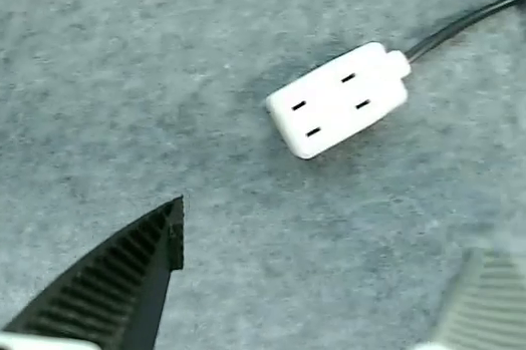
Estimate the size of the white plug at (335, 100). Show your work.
Actual size ≈ 5.8 cm
Edges: (280, 132), (408, 60)
Size in the image = sqrt((408 - 280)^2 + (132 - 60)^2) = 147 px
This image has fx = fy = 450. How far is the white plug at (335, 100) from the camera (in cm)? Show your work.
Distance = focal length * actual size / size in the image = 450 * 5.8 / 147 = 17.8 cm
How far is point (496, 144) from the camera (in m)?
0.191
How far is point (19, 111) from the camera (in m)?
0.207
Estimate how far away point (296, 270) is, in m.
0.202
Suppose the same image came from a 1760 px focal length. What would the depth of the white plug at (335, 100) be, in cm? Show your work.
Distance = focal length * actual size / size in the image = 1760 * 5.8 / 147 = 69.4 cm
